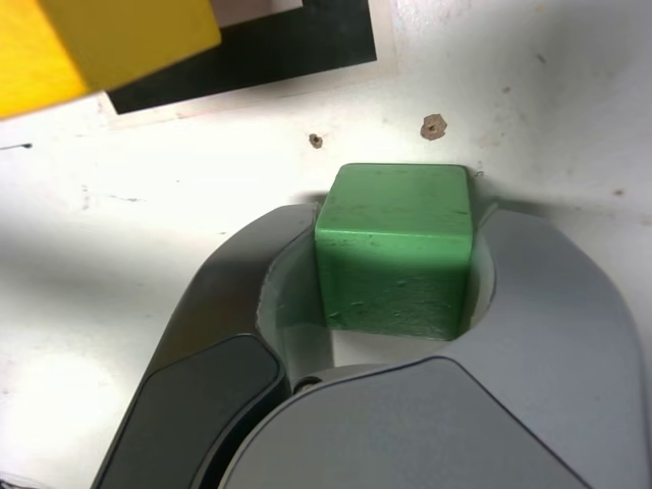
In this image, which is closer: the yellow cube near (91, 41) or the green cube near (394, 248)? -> the yellow cube
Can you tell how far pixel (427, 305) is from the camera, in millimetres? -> 110 millimetres
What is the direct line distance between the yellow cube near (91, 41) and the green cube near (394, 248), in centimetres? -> 7.5 centimetres
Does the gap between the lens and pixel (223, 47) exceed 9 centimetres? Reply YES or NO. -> YES
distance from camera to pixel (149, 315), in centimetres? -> 22.0 centimetres
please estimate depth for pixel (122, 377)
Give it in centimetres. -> 27.3 centimetres
